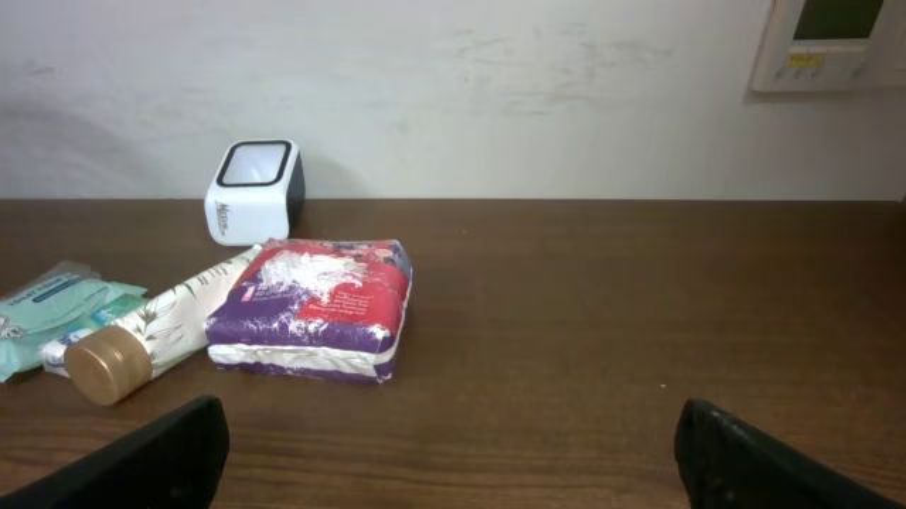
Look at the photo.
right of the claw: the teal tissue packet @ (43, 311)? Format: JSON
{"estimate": false}
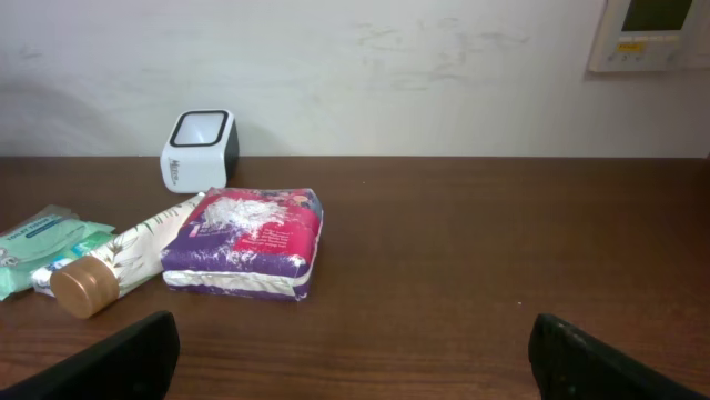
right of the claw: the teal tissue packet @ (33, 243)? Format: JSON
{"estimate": false}
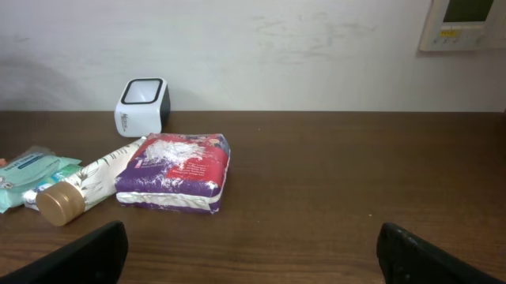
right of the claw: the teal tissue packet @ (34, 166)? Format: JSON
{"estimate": false}
